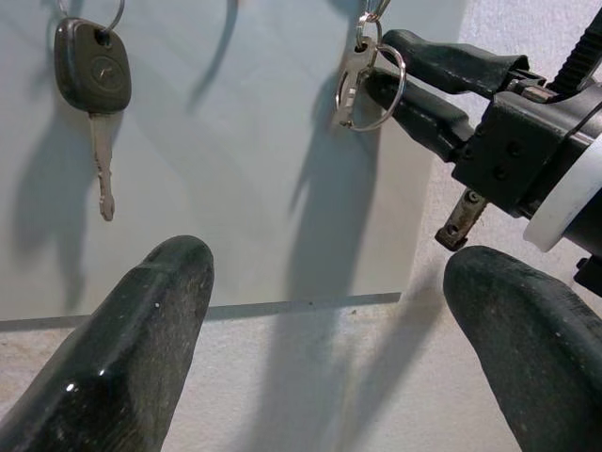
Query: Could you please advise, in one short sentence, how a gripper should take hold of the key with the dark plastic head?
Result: Grip it gently by its plastic head and avoid bending the metal blade.
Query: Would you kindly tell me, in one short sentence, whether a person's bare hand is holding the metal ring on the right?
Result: No, a black mechanical gripper is at the ring instead.
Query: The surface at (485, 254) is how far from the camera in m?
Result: Approximately 0.091 metres.
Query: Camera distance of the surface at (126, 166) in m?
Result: Approximately 0.174 metres.
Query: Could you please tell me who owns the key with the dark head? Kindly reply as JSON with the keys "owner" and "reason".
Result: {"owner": null, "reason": "The photo does not show who owns the key."}
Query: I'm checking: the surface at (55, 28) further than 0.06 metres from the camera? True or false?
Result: True.
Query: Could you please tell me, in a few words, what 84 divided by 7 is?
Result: It is 12.
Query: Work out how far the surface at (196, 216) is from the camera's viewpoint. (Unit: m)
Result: Approximately 0.193 metres.
